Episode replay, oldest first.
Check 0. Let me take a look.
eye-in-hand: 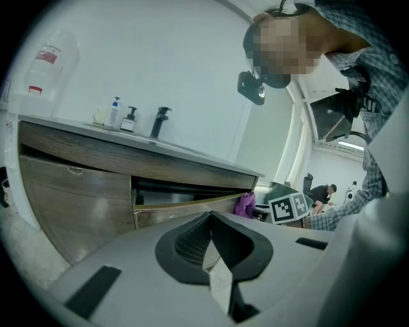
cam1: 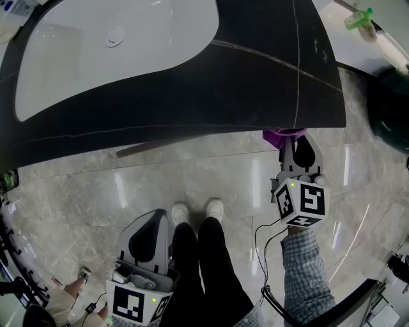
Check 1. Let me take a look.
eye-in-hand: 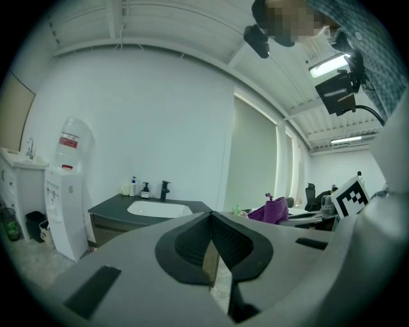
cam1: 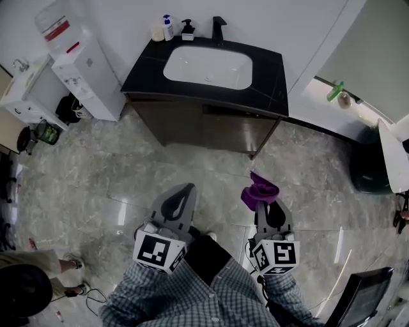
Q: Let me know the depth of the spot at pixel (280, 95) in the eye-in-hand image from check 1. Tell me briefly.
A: Estimated at 59.2 in.
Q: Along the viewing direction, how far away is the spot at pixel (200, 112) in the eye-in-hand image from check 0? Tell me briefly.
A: 25.4 in.
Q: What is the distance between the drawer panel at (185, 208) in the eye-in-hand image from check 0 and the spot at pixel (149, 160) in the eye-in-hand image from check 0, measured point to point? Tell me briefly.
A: 5.0 in
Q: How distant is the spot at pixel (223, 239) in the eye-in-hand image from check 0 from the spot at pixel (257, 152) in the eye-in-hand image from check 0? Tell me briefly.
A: About 53.8 in, straight-line.
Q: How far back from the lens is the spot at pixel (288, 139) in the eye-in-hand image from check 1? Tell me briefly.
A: Close to 93.4 in.
